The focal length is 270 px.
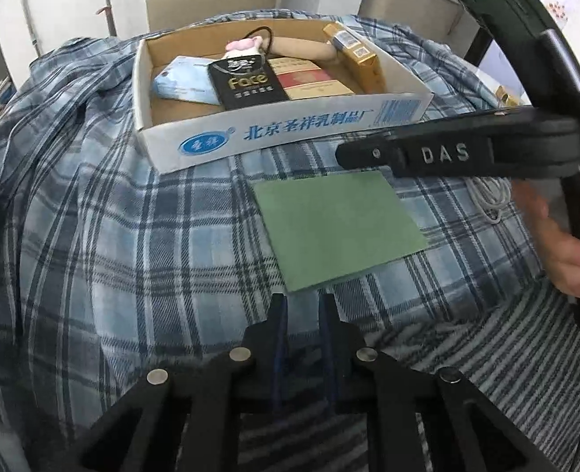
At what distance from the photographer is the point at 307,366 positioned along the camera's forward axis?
0.380ft

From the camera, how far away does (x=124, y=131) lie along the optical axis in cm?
17.5

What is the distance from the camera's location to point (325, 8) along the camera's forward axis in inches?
38.12

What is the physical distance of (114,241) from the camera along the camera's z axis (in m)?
0.133

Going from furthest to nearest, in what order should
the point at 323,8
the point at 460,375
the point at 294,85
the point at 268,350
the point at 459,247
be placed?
the point at 323,8, the point at 294,85, the point at 459,247, the point at 268,350, the point at 460,375

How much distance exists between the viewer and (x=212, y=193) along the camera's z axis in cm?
16.5

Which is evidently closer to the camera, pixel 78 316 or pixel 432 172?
pixel 432 172

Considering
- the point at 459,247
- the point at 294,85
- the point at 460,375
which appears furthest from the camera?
the point at 294,85

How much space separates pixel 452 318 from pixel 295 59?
252 millimetres

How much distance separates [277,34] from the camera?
261 millimetres

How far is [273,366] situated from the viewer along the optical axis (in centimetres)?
7.6

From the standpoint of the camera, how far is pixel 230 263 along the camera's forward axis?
0.147 metres

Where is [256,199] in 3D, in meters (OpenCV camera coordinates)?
(-0.020, -0.022, 0.163)

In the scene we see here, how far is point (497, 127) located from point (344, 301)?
112mm

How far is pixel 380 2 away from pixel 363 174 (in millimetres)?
1477

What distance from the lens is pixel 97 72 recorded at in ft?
0.707

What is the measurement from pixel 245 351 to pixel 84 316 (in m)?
0.113

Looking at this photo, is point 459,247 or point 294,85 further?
point 294,85

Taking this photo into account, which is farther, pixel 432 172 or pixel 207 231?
pixel 207 231

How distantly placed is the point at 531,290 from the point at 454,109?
9.16 inches

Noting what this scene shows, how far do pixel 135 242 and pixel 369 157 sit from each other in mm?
148

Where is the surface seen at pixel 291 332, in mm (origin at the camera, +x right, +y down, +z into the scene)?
(1, 48, 131)

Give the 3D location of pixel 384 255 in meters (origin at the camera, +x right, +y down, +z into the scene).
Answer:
(0.056, 0.012, 0.155)
